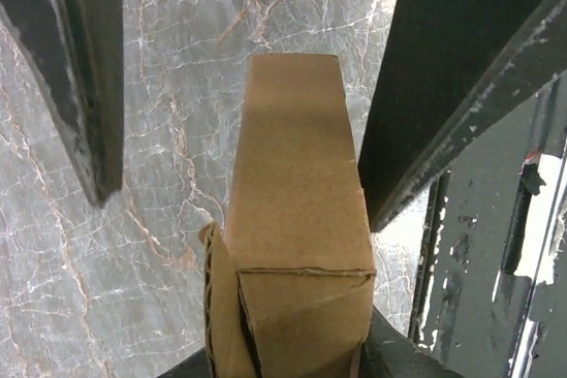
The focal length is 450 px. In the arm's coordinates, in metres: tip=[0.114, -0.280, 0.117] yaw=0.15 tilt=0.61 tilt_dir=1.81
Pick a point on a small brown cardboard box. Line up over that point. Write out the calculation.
Small brown cardboard box: at (290, 261)
Going straight down, the gripper lands at: (312, 300)
Gap right in the image: about 0.002 m
Gap up in the image: about 0.035 m
Image right, in the arm's axes = (cos(yaw), sin(yaw)) = (cos(0.15), sin(0.15)) = (0.989, 0.149)
Image up, in the arm's axes = (-sin(yaw), cos(yaw)) = (-0.149, 0.989)
Move = gap right * image right + gap up * image up = 0.002 * (0.989, 0.149) + 0.035 * (-0.149, 0.989) = (-0.003, 0.035) m
Goal = tip + move = (0.114, -0.280) + (-0.003, 0.035) = (0.111, -0.245) m
Distance to move = sqrt((-0.003)^2 + 0.035^2) = 0.035 m
Lined up before the move (within 0.02 m)? 0.035 >= 0.02, so no
